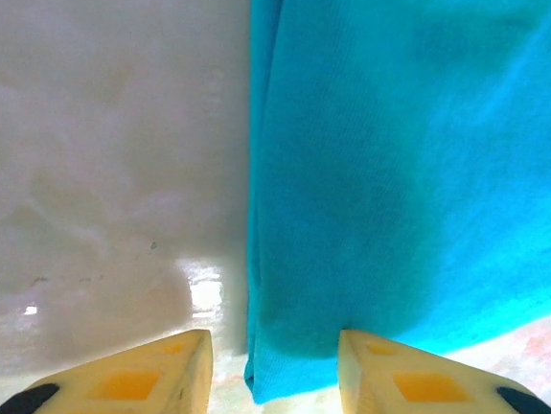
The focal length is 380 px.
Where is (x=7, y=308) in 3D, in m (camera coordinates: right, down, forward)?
(-0.058, 0.022, 0.079)

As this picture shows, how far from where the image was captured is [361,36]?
0.282 feet

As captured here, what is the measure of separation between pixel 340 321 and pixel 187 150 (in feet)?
0.213

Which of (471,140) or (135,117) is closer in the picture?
(135,117)

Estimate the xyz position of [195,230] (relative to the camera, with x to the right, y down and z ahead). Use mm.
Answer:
(-20, 6, 92)

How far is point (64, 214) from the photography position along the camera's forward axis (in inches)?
3.07

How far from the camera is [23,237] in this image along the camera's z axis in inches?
2.99

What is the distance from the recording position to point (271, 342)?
0.334 ft

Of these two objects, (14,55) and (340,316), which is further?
(340,316)

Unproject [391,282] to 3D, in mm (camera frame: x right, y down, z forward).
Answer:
(36, 23, 117)

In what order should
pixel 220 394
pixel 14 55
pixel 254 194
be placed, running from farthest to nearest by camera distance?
pixel 220 394 > pixel 254 194 > pixel 14 55

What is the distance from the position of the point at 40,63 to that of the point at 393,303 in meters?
0.111

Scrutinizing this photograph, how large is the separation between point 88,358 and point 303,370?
58 millimetres

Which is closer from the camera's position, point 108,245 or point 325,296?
point 108,245

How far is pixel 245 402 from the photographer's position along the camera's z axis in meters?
0.119

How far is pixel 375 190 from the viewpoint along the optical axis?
0.104m

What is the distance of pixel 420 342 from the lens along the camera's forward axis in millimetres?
128

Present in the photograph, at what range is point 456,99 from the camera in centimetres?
10.5

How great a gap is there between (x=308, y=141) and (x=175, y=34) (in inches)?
1.48

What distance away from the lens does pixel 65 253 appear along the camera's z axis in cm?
8.1

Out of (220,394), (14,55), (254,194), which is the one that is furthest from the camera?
(220,394)

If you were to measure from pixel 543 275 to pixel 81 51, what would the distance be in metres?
0.168
